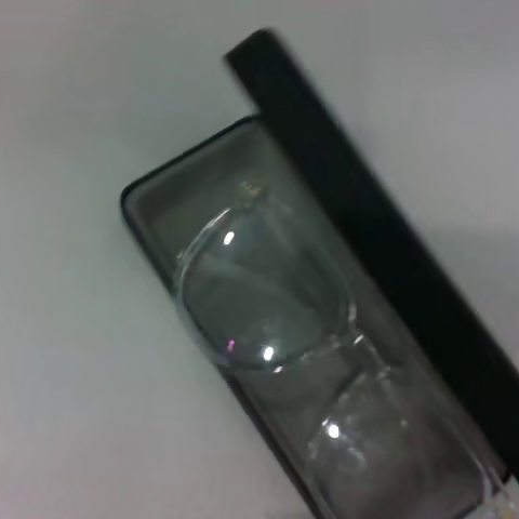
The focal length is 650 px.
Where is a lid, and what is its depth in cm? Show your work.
Location: (258, 75)
Opposite edges: (379, 286), (427, 252)
Apparent span = sqrt((427 - 379)^2 + (286 - 252)^2) = 59 px
Physical span ≈ 1.6 cm
Distance from the camera = focal length * physical span / apparent span = 650 * 1.6 / 59 = 17.6 cm
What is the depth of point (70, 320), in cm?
24.8
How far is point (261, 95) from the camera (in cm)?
18.1
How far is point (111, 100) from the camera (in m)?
0.268
